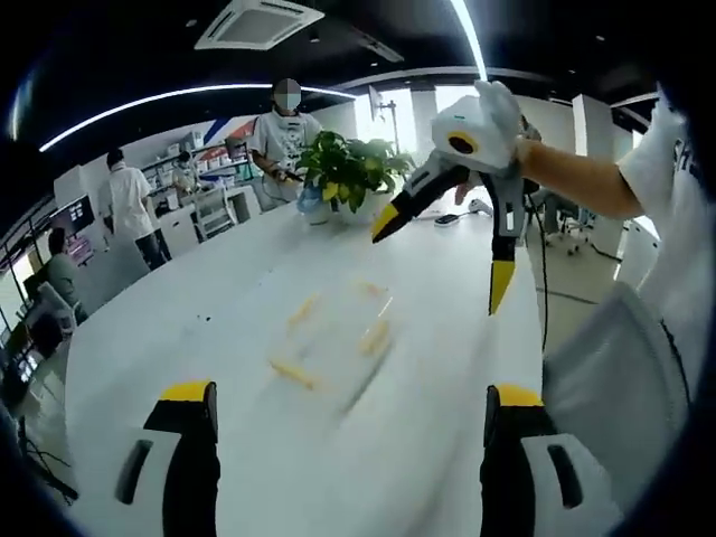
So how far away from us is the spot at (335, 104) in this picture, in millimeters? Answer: 5148 millimeters
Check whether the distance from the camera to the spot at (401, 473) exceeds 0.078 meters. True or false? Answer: true
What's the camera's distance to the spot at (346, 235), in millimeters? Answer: 730 millimeters
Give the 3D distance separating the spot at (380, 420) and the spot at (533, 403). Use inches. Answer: 8 inches
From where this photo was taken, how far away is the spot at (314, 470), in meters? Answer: 0.18 meters
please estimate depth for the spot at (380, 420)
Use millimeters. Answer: 234 millimeters
